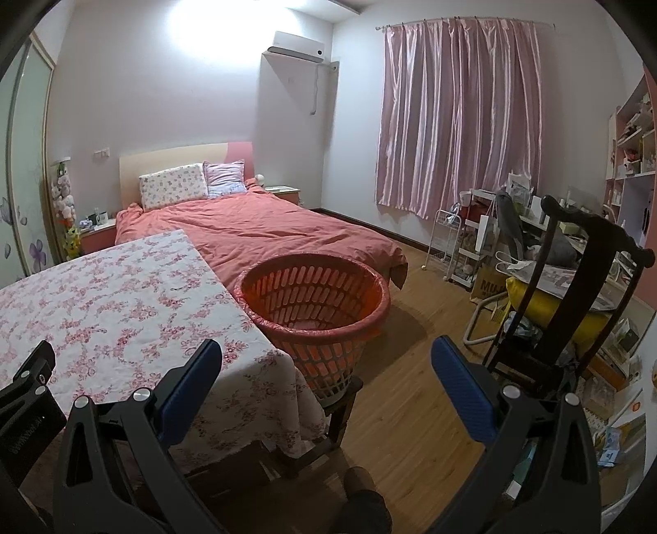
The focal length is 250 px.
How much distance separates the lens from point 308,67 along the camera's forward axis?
2.518 metres

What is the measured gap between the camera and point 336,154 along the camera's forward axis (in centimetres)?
309.4

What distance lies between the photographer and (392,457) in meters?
0.721

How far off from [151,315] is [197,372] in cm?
30.6

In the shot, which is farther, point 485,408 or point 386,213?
point 386,213

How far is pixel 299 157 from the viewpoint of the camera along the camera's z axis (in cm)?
302.1

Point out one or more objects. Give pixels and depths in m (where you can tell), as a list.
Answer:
- white rack [445,242]: 2.299 m
- dark wooden chair [575,287]
- orange slatted basket [316,311]: 0.597 m
- pink curtain [459,115]: 1.745 m
- bed [263,229]: 1.449 m

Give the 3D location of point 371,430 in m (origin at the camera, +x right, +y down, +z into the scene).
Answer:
(0.167, 0.637, 0.836)

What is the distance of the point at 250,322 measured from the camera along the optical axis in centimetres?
31.8

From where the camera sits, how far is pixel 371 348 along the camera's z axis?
1.251 m

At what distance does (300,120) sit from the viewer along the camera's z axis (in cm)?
279.6

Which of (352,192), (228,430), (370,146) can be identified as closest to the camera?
(228,430)

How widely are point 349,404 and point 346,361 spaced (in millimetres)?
303

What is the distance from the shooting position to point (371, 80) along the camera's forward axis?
7.811ft

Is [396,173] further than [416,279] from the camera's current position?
Yes

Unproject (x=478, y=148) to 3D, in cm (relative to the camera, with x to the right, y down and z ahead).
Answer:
(129.5, -102.7, 173.6)

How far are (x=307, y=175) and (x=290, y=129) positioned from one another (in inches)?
26.60

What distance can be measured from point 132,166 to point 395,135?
104.59 inches
